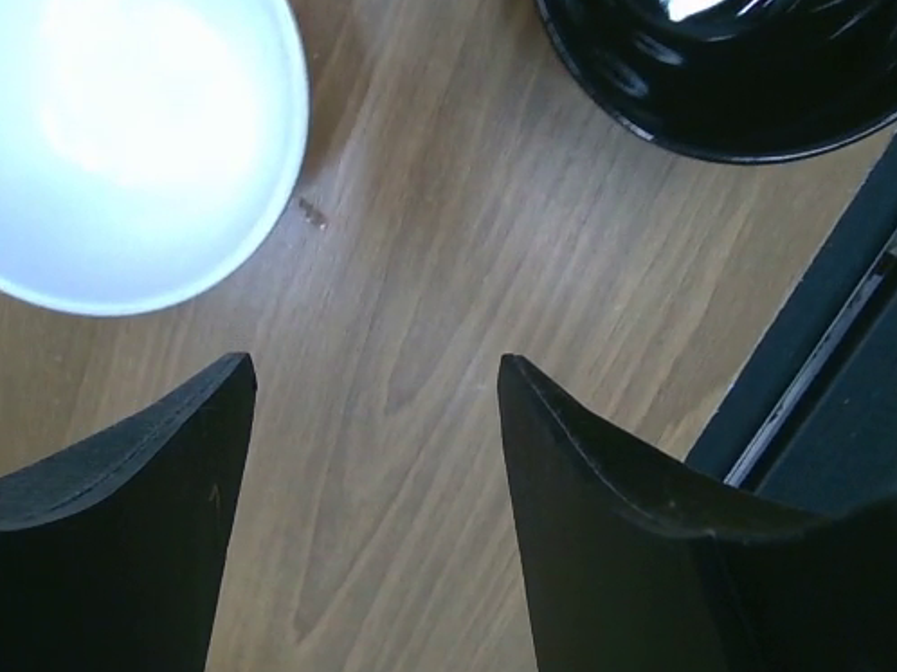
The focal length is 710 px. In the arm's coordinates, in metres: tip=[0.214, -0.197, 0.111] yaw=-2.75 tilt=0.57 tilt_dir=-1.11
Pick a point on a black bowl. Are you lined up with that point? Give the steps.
Black bowl: pixel (757, 0)
Spot straight below the gripper: (398, 249)
Error right in the picture ≈ 0.104 m
Error up in the picture ≈ 0.078 m
Picture right, in the arm's axes = (cos(yaw), sin(yaw)) = (cos(-2.75), sin(-2.75)) = (-0.924, -0.382)
Picture up, in the arm's axes = (-sin(yaw), cos(yaw)) = (0.382, -0.924)
Move = error right × picture right + error up × picture up = 0.104 × (-0.924, -0.382) + 0.078 × (0.382, -0.924) = (-0.066, -0.112) m
Goal = tip + move = (0.214, -0.197) + (-0.066, -0.112) = (0.148, -0.309) m
Length of the move = √((-0.066)² + (-0.112)²) = 0.130 m
Lined up (within 0.02 m)? 0.130 ≥ 0.02, so no
